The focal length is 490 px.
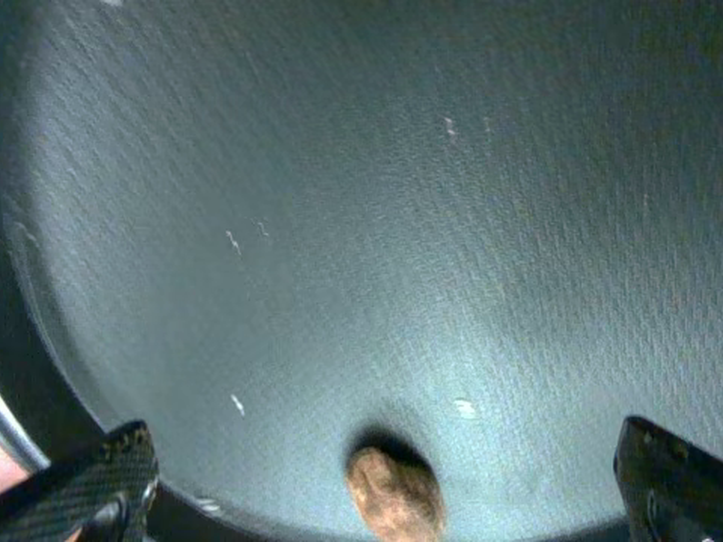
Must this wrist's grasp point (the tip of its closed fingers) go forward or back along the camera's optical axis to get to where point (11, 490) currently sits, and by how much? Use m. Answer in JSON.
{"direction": "back", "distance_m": 0.025}

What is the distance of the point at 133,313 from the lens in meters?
0.161

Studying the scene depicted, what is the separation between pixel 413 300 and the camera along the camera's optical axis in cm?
16.6

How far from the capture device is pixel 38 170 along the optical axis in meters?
0.134

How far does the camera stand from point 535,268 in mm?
163

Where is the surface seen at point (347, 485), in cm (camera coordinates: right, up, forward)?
(-0.6, -9.3, 21.1)

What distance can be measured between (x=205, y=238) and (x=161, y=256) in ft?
0.049

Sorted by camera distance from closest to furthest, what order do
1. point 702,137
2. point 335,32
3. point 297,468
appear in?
point 335,32
point 702,137
point 297,468

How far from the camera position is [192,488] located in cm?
20.6

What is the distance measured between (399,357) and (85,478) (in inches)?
4.60

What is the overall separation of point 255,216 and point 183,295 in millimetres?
37

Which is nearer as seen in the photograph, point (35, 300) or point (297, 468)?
point (35, 300)

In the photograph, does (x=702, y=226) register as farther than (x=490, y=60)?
Yes

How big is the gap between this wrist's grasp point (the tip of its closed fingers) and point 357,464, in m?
0.120

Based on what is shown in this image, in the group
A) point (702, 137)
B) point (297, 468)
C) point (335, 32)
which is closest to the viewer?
point (335, 32)

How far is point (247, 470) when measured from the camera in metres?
0.204

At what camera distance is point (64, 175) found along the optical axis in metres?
0.136

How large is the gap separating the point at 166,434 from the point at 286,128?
12.7 cm

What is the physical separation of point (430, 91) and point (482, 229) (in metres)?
0.047

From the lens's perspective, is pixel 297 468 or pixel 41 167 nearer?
pixel 41 167

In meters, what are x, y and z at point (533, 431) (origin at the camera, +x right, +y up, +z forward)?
(0.075, -0.069, 0.207)

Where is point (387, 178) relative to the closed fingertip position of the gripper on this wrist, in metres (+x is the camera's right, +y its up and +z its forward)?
(0.003, 0.061, 0.048)

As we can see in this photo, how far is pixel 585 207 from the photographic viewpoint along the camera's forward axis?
152 millimetres

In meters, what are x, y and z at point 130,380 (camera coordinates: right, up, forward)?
(-0.080, -0.038, 0.175)

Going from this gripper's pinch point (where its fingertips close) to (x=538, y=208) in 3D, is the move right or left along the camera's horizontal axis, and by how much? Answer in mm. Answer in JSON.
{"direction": "right", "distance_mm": 51}

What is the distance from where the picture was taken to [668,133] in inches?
5.55

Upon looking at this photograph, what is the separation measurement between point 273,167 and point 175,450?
0.406ft
